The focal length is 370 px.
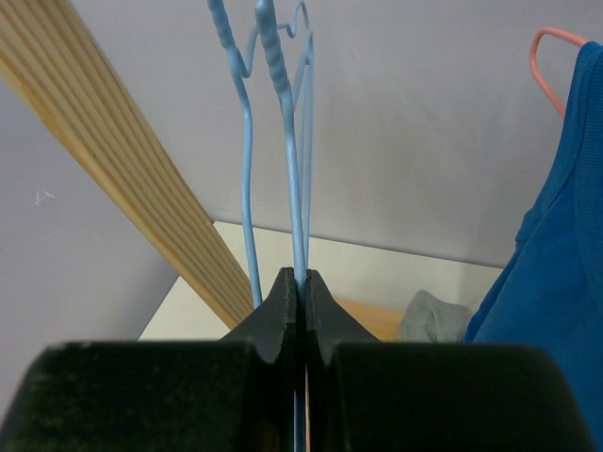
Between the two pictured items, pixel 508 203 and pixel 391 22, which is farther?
pixel 508 203

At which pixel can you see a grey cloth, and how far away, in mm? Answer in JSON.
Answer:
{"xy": [433, 320], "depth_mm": 499}

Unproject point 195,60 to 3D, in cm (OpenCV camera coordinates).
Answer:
(-14.7, -22.6, 48.9)

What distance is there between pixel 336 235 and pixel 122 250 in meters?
0.388

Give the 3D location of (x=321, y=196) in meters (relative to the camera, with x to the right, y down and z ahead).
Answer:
(0.027, -0.056, 0.618)

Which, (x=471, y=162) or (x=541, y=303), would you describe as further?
(x=471, y=162)

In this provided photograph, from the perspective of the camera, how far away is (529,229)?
294 millimetres

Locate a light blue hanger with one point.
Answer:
(290, 142)

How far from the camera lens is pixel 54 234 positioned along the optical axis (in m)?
0.536

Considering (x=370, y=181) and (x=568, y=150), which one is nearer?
(x=568, y=150)

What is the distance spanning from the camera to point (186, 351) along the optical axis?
3.4cm

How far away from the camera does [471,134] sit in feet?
1.407

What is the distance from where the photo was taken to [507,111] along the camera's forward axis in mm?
392

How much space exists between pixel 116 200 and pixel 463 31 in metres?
0.338

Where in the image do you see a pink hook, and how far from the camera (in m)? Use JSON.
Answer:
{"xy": [556, 56], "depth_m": 0.335}

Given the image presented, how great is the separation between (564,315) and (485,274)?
34.8 cm

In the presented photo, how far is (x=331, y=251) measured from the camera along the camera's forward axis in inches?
27.17

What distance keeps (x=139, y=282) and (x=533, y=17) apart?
70.3 centimetres

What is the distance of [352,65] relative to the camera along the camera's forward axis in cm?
41.3

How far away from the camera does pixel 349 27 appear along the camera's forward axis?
381mm
